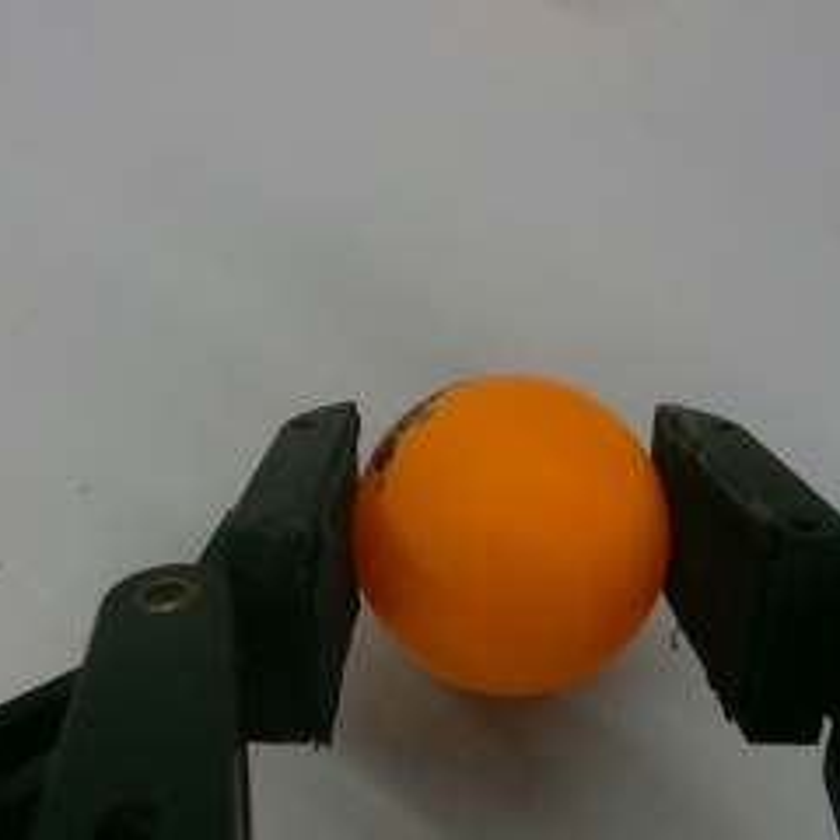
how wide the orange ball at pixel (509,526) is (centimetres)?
3.3

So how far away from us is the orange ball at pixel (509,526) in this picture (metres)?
0.073

